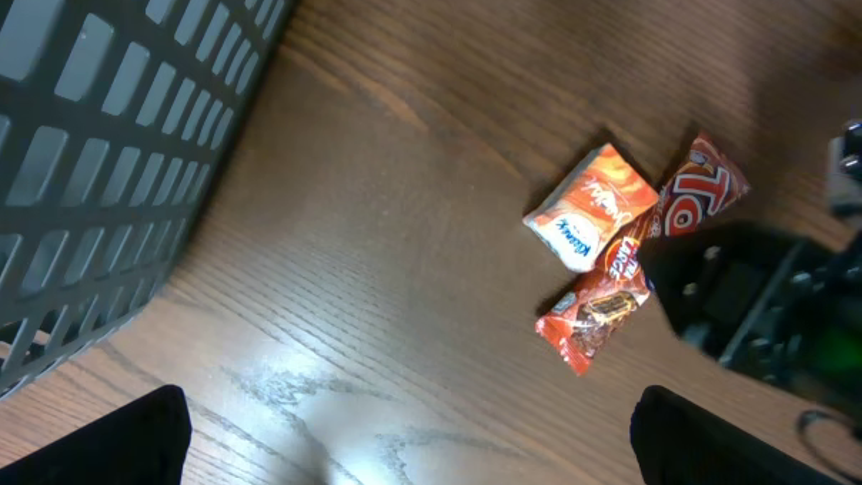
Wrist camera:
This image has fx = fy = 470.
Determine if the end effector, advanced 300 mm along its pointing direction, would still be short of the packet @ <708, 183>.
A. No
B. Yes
A.

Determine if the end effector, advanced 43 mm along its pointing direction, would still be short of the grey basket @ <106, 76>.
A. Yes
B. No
A.

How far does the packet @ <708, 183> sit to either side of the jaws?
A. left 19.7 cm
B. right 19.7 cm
B.

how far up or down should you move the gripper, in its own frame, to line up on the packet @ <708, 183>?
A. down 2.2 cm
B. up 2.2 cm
A.

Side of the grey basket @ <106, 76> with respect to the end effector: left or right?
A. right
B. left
B.

